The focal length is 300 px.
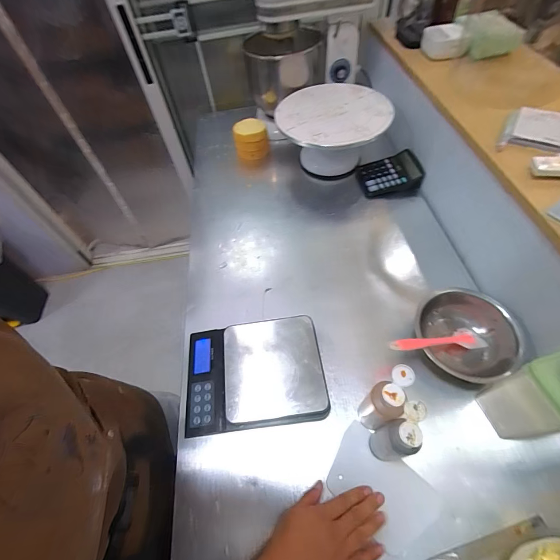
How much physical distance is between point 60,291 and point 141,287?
1.600ft

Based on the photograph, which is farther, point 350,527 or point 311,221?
point 311,221

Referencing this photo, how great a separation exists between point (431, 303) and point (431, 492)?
0.298 m

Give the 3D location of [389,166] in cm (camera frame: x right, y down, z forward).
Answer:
(28.9, -30.3, 79.4)

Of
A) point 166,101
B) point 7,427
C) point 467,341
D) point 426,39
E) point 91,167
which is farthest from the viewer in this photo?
point 91,167

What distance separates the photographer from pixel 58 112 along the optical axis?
119.2cm

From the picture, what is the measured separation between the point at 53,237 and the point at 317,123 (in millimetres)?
1581

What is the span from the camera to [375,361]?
599mm

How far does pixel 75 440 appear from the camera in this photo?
0.835 feet

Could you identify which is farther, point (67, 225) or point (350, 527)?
point (67, 225)

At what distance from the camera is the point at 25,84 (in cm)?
118.3

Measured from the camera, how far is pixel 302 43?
0.825m

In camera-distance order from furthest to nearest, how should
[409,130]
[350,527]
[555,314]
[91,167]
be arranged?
[91,167] > [409,130] > [555,314] > [350,527]

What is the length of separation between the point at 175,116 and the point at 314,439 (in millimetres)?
1243

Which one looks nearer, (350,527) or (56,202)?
(350,527)

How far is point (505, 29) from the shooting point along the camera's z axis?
700mm

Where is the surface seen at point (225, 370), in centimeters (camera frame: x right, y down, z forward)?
(-9.5, 15.6, 52.1)

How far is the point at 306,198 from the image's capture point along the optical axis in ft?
2.609

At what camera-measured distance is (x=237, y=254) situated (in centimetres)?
71.1

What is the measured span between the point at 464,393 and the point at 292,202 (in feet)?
1.834

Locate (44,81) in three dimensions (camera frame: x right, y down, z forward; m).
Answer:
(-0.916, -0.771, 1.100)

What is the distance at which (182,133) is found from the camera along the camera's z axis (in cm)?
121.9

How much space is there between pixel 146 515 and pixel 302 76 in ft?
3.322
